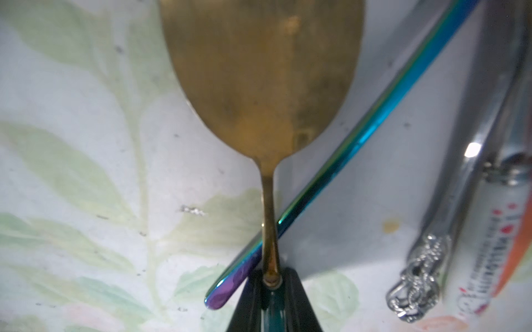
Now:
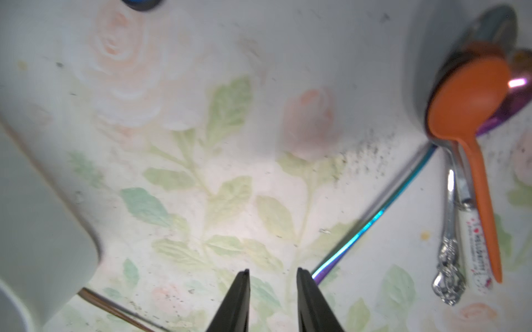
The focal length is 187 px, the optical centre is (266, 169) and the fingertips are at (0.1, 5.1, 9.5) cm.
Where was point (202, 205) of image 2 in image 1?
out of view
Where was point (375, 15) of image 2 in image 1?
out of view
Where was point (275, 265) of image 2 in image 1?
[117, 263]
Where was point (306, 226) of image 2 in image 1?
[149, 198]
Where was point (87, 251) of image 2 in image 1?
out of view
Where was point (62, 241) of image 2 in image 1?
out of view
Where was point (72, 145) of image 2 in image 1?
out of view
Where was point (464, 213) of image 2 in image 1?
[499, 189]
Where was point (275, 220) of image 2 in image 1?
[77, 184]
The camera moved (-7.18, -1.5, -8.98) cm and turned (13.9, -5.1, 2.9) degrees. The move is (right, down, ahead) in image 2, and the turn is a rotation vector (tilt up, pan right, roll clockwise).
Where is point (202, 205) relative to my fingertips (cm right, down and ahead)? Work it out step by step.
In image 1: out of view, so can't triangulate
Depth ~ 16.5 cm
Right of the camera ~ -5.7 cm
Down from the camera ~ 3.0 cm
From the fingertips = (right, down, depth) - fingertips = (-5.7, 3.0, 16.5) - (0.1, 5.1, 9.5) = (-5.8, -2.1, 7.0) cm
Between the fingers? no
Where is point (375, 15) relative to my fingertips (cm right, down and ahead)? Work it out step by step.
In image 1: out of view, so can't triangulate
Depth ~ 11.5 cm
Right of the camera ~ 6.7 cm
Down from the camera ~ -8.9 cm
From the fingertips = (right, down, depth) - fingertips = (6.7, -8.9, 11.5) - (0.1, 5.1, 9.5) = (6.6, -14.0, 2.0) cm
Between the fingers? no
